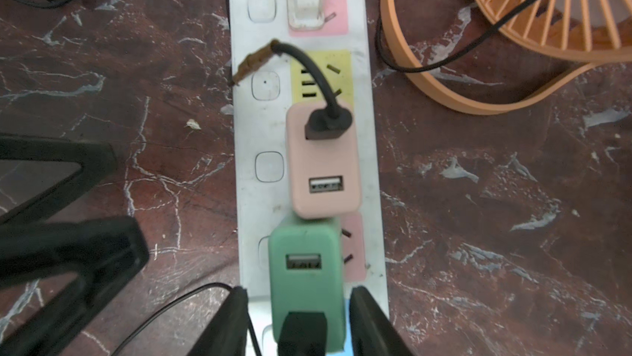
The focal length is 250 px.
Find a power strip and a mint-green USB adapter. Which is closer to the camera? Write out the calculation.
Power strip: pixel (268, 91), depth ≈ 14.0 cm
Mint-green USB adapter: pixel (305, 242), depth ≈ 8.8 cm
Comparison: 8.8 < 14.0
Answer: mint-green USB adapter
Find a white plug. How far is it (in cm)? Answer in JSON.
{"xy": [305, 0], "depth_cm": 12.8}
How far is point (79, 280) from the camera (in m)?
0.06
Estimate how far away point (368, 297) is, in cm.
8.6
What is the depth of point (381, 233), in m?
0.14
